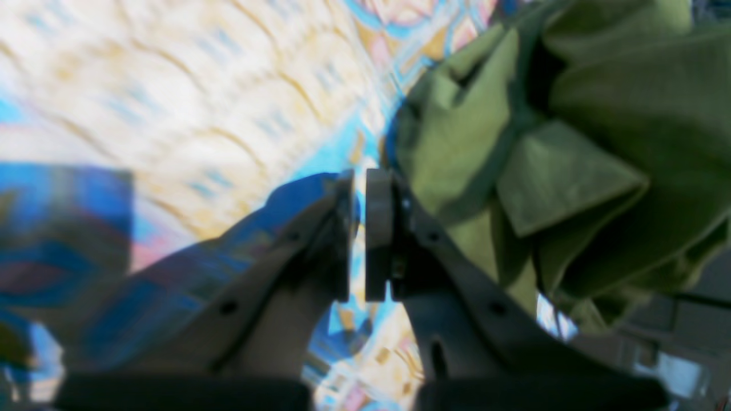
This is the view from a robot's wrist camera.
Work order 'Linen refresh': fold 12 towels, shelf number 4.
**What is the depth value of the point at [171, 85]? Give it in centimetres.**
8.6

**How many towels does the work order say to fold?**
The work order says to fold 12 towels.

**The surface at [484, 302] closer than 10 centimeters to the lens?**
yes

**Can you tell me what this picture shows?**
A dark gripper points at a colourful patterned surface, with a crumpled olive-green cloth lying on the right.

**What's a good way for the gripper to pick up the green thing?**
Pinch a raised fold and lift gently.

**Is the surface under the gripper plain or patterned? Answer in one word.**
Patterned

